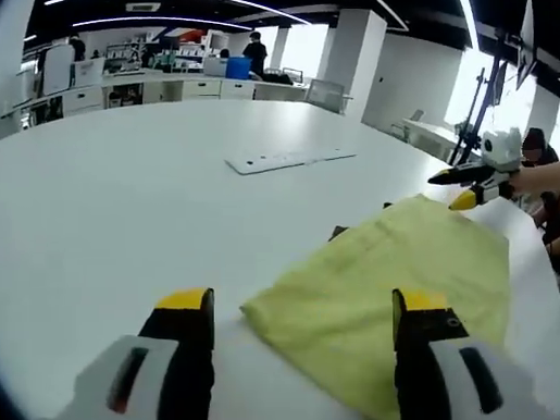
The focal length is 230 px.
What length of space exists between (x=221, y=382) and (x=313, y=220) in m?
0.192

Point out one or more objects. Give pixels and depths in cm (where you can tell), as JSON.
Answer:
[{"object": "white table", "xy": [73, 222]}, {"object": "yellow garment", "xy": [388, 276], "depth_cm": 18.6}, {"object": "dark template", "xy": [338, 230], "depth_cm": 23.8}]

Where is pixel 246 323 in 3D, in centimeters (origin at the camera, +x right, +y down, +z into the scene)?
(-2.4, 7.8, 14.3)

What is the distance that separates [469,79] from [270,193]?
504.7 centimetres

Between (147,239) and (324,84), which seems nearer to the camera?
(147,239)

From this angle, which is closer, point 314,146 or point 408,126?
point 314,146

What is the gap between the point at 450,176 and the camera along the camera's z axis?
0.314 m

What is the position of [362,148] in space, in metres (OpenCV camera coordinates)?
(0.210, -0.156, 0.543)

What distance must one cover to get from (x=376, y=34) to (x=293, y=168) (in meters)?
4.548

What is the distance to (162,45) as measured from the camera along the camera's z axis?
3.627 meters

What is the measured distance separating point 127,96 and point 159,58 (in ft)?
4.682

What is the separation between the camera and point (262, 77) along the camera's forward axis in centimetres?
239.7

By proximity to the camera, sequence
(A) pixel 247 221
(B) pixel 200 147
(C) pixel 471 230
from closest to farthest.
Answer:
(A) pixel 247 221 < (C) pixel 471 230 < (B) pixel 200 147

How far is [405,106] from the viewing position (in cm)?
390.6

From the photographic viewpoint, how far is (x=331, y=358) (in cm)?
12.2

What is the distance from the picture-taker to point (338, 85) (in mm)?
2456

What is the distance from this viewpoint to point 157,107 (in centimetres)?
60.7

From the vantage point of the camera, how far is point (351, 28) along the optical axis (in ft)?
10.052
